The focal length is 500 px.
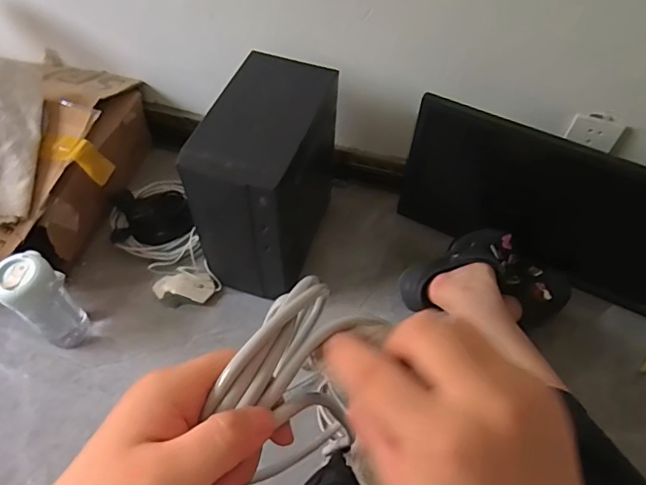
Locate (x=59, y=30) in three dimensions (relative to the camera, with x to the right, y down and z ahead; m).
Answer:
(-0.565, -0.454, 1.063)

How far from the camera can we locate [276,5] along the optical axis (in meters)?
0.98

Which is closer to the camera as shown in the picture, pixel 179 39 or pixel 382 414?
pixel 382 414

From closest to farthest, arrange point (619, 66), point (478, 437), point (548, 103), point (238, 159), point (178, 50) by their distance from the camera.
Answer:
point (478, 437) → point (238, 159) → point (619, 66) → point (548, 103) → point (178, 50)

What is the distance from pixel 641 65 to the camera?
0.79 metres

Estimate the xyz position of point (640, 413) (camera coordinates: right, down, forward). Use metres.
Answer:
(0.555, 0.299, 0.868)

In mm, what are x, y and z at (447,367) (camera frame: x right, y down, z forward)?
(47, 47, 186)

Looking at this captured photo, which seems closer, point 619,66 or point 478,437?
point 478,437

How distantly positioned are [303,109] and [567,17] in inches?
18.99

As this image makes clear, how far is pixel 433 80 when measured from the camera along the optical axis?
1028 mm

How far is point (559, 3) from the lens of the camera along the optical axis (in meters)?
0.84

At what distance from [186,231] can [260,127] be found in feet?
1.15

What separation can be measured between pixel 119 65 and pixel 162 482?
1088 mm

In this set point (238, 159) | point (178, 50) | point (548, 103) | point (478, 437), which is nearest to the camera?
point (478, 437)

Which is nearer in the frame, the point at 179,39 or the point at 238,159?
the point at 238,159

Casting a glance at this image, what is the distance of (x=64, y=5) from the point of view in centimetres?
103.2

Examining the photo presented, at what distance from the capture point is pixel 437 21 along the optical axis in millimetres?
975

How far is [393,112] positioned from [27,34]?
0.82 metres

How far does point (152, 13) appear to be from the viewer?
3.230 feet

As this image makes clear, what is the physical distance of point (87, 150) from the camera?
0.89 metres

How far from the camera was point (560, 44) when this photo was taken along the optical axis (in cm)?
86.7

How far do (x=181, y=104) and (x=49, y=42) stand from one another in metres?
0.31

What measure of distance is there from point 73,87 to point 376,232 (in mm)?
704
